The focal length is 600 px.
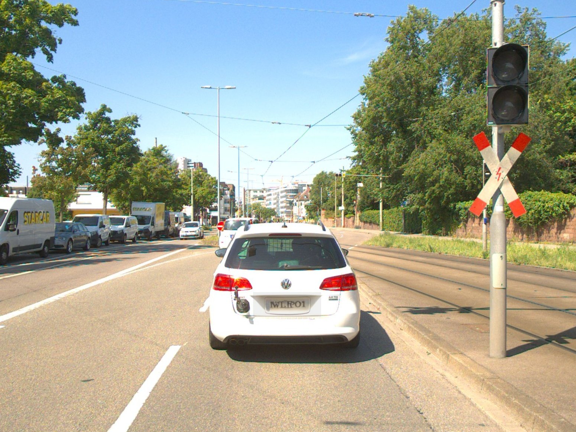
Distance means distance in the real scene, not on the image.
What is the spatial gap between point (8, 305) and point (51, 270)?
9.10 m

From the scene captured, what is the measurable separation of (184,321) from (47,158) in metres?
32.7

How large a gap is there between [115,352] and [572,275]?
40.7 ft

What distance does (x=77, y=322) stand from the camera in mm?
9018

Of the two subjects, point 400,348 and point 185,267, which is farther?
point 185,267

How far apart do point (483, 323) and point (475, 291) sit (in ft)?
13.0

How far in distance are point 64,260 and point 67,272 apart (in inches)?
287

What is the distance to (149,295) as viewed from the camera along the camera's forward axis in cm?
1231

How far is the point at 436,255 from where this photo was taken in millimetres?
24977

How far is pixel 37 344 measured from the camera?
7.53m

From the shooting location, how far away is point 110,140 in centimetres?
4780

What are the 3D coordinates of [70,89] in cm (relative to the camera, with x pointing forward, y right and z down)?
(2845, -1037, -576)

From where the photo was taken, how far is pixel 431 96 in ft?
178

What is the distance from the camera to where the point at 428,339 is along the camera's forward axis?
7.33 m

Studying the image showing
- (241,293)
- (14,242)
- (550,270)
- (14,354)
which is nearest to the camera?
(241,293)

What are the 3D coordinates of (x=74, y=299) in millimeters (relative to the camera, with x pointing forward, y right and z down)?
(11637, -4152, 1553)

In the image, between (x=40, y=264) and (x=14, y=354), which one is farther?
(x=40, y=264)

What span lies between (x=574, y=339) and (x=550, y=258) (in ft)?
39.7

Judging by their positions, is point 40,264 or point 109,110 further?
point 109,110

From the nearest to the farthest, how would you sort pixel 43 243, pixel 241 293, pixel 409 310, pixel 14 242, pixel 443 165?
1. pixel 241 293
2. pixel 409 310
3. pixel 14 242
4. pixel 43 243
5. pixel 443 165

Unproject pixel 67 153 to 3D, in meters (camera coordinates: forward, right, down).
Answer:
(37.79, -13.98, -3.74)

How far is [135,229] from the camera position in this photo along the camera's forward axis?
1770 inches

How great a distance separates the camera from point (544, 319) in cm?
867
